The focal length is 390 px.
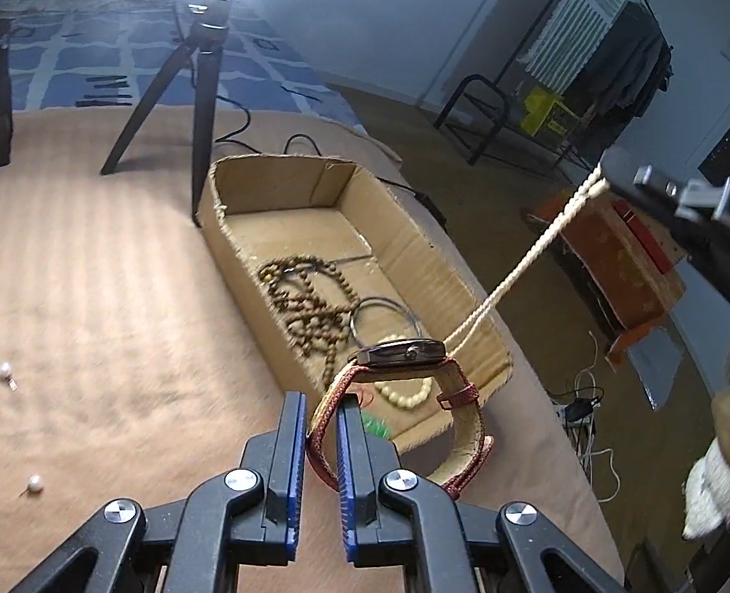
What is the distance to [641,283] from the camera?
1.24m

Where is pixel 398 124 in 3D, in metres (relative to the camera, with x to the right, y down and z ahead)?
(0.169, -0.784, 1.662)

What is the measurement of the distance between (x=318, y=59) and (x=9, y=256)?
66.49 inches

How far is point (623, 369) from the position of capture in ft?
4.37

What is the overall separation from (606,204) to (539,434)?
159.2 centimetres

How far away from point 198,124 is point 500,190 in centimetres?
167.2

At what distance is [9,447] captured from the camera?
0.469 feet

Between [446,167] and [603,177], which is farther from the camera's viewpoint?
[446,167]

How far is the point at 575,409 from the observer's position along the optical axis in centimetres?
86.0

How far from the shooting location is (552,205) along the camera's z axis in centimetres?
151.2

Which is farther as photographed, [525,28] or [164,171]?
[525,28]

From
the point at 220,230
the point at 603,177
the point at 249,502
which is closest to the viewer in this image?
the point at 249,502

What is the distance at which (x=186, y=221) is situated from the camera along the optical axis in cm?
31.8

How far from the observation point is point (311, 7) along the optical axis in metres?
1.29

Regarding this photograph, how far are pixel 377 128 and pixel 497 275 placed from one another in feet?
2.58

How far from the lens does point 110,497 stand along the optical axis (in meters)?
0.16

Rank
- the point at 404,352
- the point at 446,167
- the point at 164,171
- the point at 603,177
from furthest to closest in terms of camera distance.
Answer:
the point at 446,167 > the point at 164,171 > the point at 603,177 > the point at 404,352

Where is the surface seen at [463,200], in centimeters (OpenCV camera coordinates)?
(38.1, -36.4, 143.7)

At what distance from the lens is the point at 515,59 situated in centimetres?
148.0

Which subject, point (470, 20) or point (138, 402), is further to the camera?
point (470, 20)

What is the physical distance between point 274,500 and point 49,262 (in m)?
0.28

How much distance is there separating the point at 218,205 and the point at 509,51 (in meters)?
2.34

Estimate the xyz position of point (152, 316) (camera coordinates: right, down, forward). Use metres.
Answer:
(-0.150, 0.014, 0.248)
